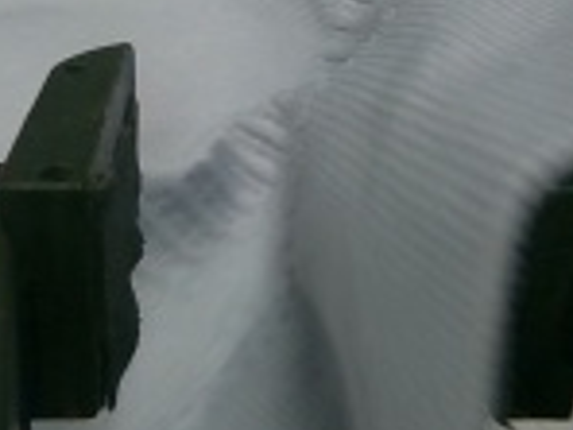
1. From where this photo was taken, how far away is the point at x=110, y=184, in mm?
83
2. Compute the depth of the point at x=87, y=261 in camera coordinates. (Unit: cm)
8
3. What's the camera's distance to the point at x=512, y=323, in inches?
3
